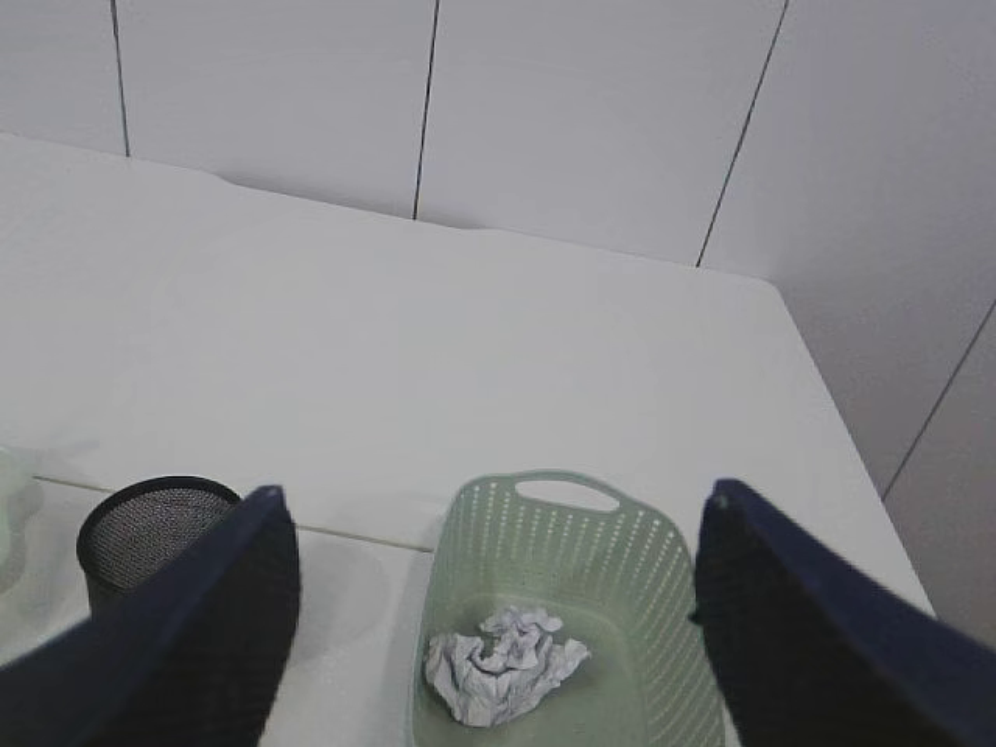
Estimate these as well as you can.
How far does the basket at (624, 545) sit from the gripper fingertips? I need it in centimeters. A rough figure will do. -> 41 cm
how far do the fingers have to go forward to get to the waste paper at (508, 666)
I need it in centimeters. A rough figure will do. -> 22 cm
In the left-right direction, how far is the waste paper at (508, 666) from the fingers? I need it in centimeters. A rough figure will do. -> 1 cm to the right
